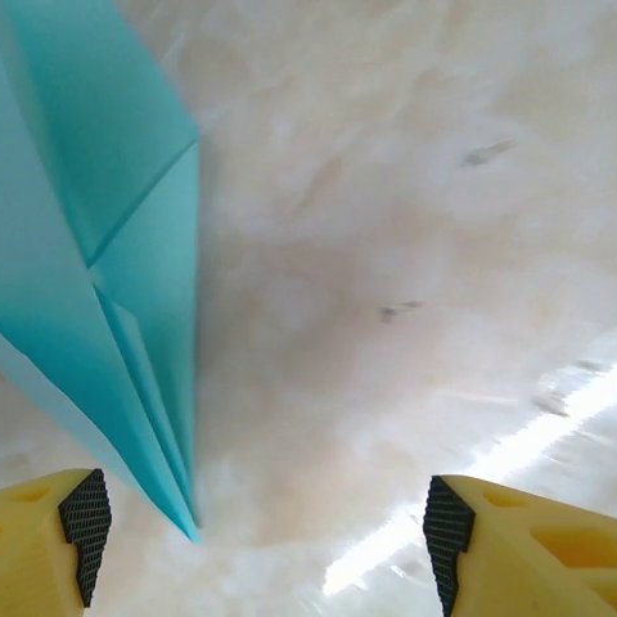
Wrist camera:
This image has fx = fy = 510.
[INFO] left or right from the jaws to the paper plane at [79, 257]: Left.
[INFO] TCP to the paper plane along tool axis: 0.091 m.
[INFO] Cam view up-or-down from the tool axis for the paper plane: Up.
